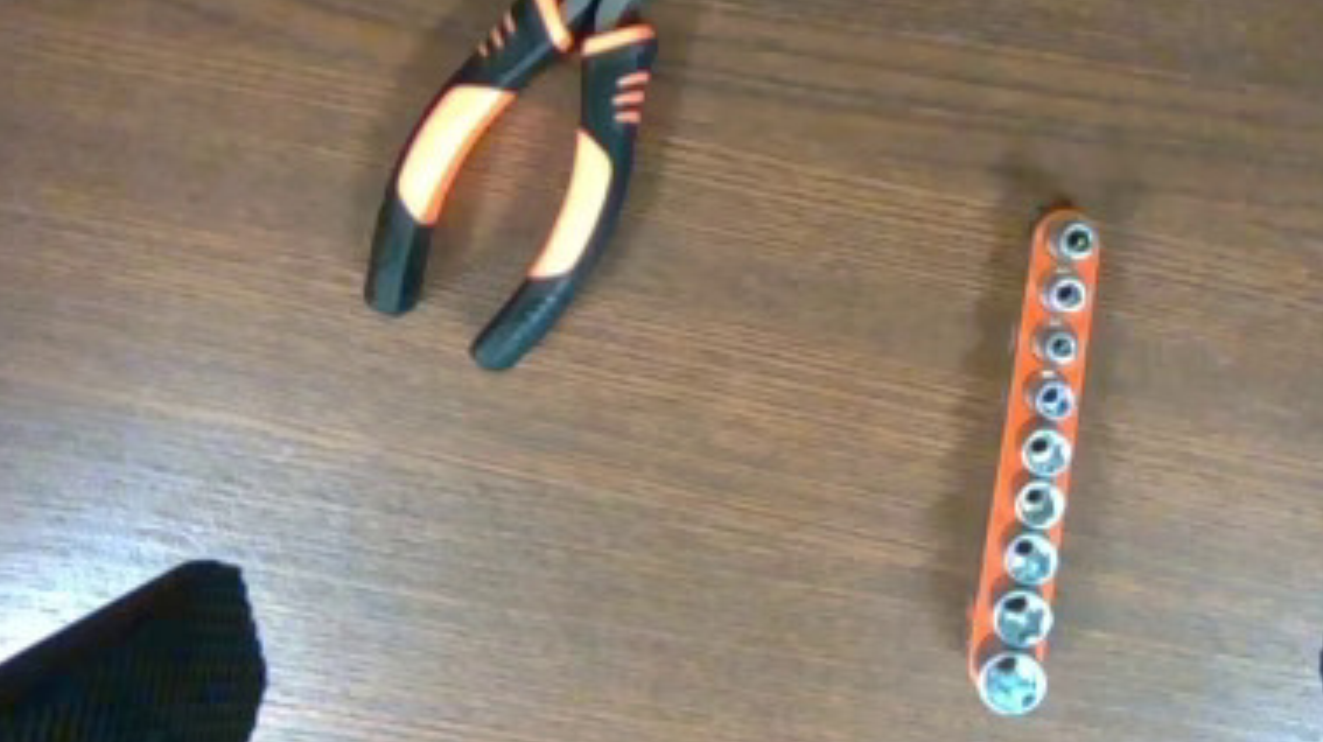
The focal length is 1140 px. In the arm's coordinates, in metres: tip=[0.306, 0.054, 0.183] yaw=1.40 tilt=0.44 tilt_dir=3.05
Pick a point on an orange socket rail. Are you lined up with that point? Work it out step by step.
Orange socket rail: pixel (1013, 614)
Going straight down, the gripper lands at: (823, 338)
Error right in the picture ≈ 0.047 m
Error up in the picture ≈ -0.064 m
Picture right, in the arm's axes = (cos(yaw), sin(yaw)) = (cos(1.40), sin(1.40)) = (0.170, 0.985)
Picture up, in the arm's axes = (-sin(yaw), cos(yaw)) = (-0.985, 0.170)
Move = error right × picture right + error up × picture up = 0.047 × (0.170, 0.985) + (-0.064) × (-0.985, 0.170) = (0.071, 0.035) m
New position = tip + move = (0.306, 0.054) + (0.071, 0.035) = (0.377, 0.089) m
Distance to move = √(0.071² + 0.035²) = 0.079 m
Lined up (within 0.02 m)? 0.079 ≥ 0.02, so no
